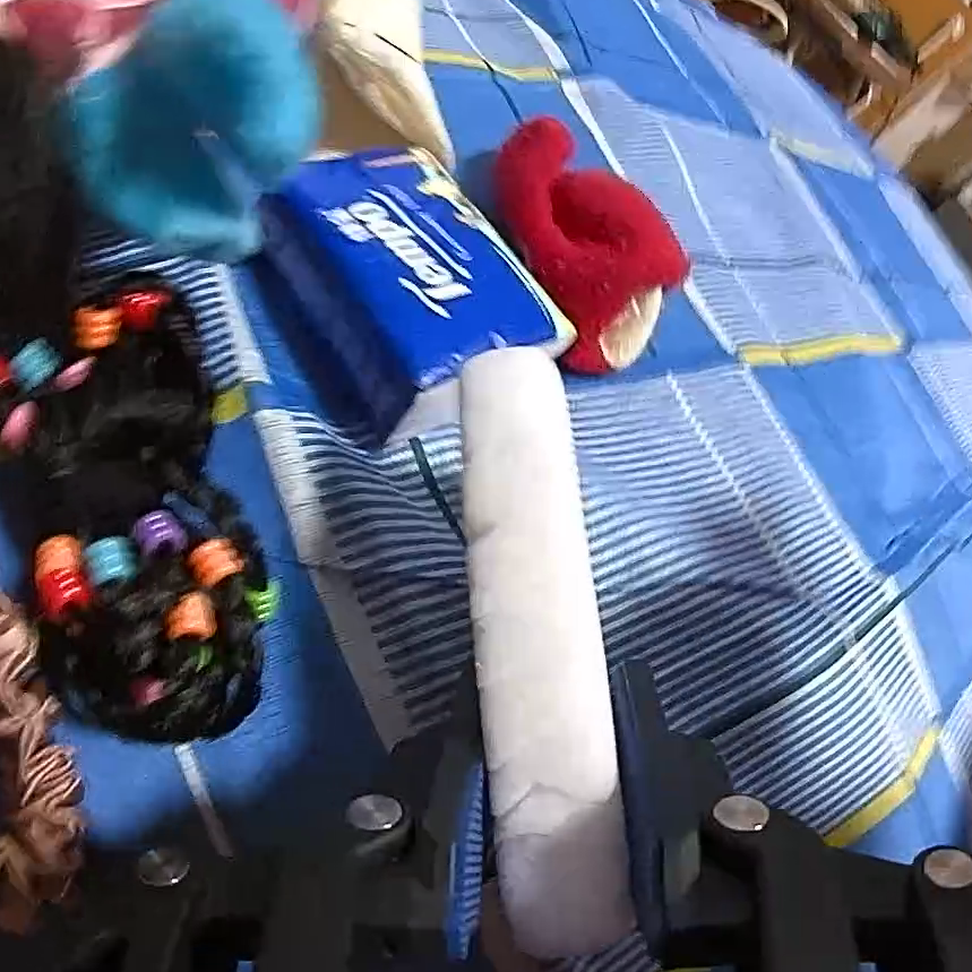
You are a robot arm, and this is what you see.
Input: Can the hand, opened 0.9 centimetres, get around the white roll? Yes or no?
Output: No.
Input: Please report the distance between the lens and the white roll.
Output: 10.1 centimetres.
